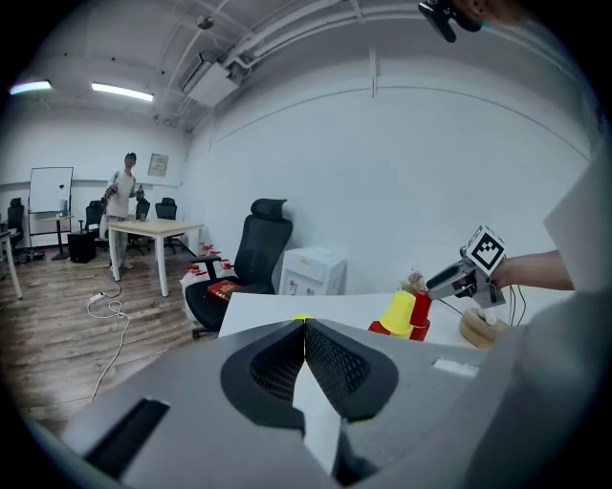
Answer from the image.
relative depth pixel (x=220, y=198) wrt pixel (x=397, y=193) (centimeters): 103.3
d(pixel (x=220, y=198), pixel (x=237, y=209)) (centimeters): 50.6
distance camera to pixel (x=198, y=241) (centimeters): 200.3
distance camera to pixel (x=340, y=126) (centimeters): 88.2
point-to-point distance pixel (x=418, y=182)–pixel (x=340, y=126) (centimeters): 68.7
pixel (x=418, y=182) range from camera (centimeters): 67.7
